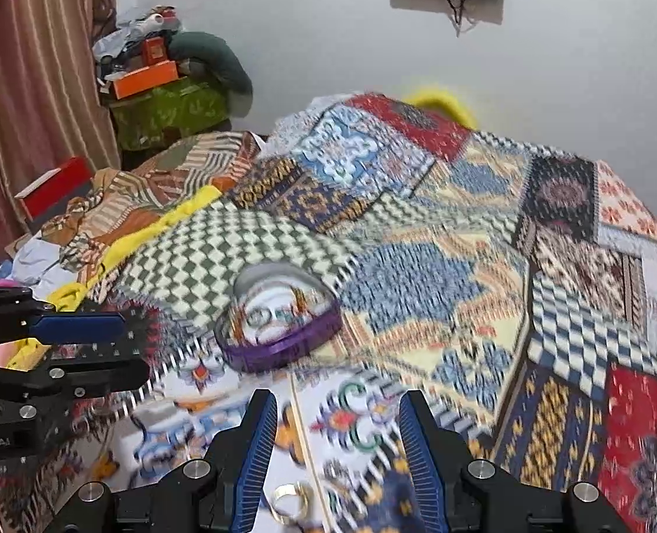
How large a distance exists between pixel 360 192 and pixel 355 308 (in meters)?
0.27

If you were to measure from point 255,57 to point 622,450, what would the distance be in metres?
1.82

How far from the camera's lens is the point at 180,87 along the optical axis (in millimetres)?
1383

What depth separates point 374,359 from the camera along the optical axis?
0.788ft

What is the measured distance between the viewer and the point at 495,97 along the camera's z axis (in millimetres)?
1142

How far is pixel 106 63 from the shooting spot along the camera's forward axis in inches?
51.97

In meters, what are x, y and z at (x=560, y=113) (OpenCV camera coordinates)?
(0.832, -0.591, 1.037)

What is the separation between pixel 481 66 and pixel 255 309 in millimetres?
1276

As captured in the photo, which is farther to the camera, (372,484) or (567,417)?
(567,417)

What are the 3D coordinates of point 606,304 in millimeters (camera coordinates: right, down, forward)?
(364, 37, 371)

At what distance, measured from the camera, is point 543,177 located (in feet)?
1.98

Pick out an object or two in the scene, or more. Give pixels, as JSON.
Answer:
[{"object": "ring", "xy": [291, 501]}]

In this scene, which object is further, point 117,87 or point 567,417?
point 117,87

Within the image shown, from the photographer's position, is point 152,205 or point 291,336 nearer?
point 291,336

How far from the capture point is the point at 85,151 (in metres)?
1.47

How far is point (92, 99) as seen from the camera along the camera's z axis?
4.543 ft

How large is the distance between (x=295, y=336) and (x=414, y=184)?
39.3cm

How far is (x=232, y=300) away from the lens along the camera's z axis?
298 mm
